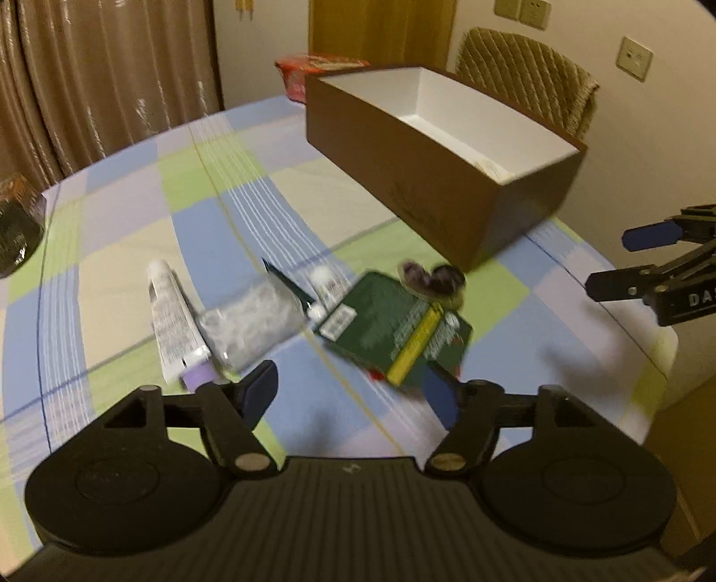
**Question:** What distance separates the checked tablecloth at 134,251 from the camera? (in centimeters)
**Answer:** Estimated at 34.3 centimeters.

**Question:** What distance separates the red packet at 295,74 from the camera? (in centimeters)
**Answer:** Estimated at 53.9 centimeters.

**Question:** What distance separates the spot at pixel 546,243 from the camera? (in centimeters)
**Answer:** Estimated at 38.1 centimeters.

**Question:** What distance separates the green card pack at 394,331 from the camera? (in centimeters)
**Answer:** Estimated at 25.2 centimeters.

